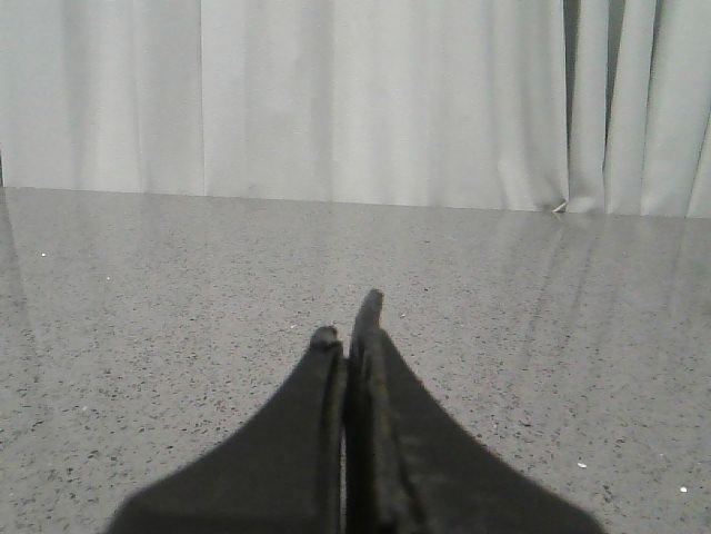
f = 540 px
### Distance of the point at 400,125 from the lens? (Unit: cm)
76.5 cm.

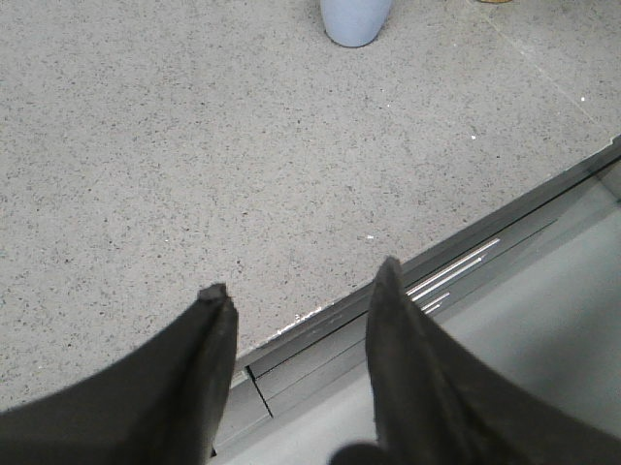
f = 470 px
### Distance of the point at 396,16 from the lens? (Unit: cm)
49.2 cm.

